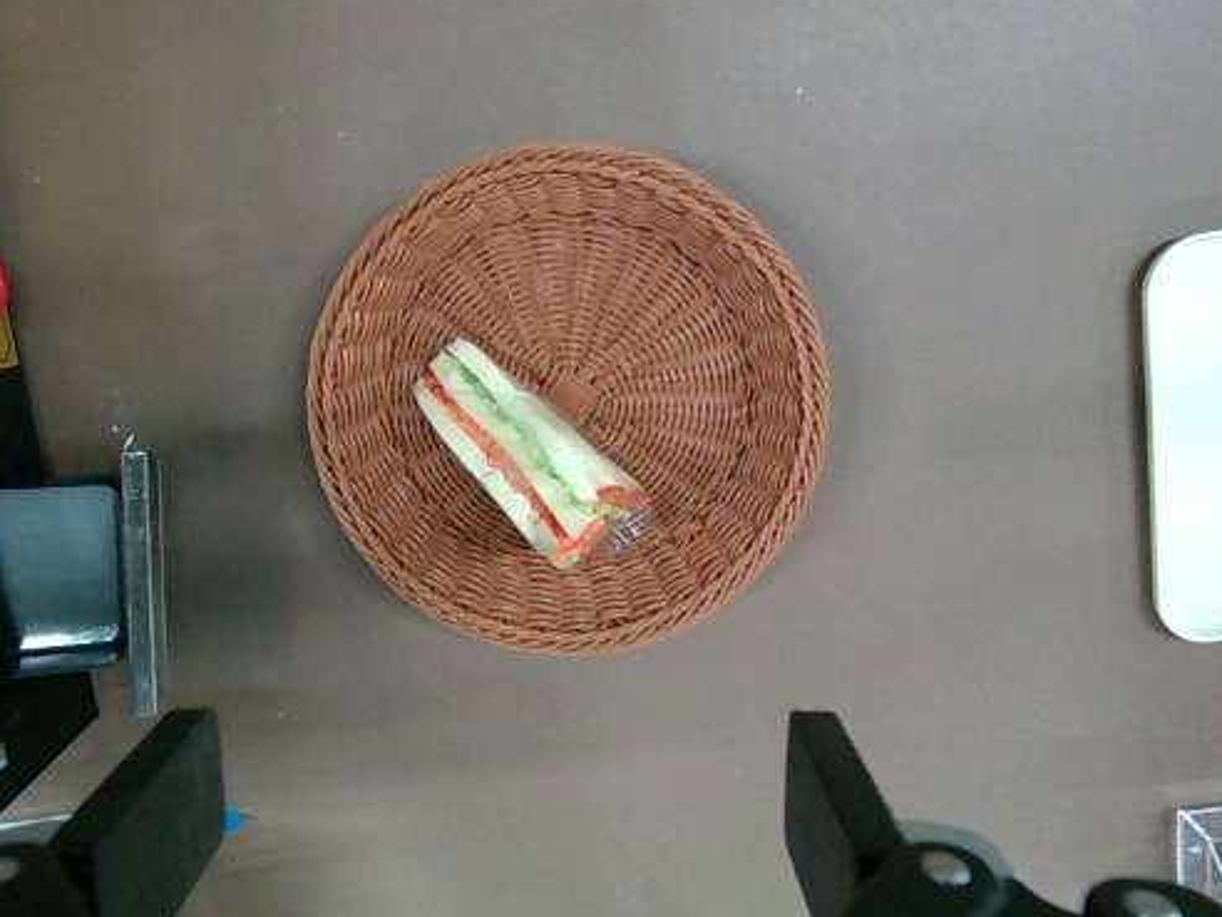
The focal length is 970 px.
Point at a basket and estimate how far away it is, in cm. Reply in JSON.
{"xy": [699, 306], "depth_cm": 56.9}
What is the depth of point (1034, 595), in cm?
62.6
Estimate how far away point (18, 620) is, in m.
0.55
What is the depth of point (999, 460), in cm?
60.6
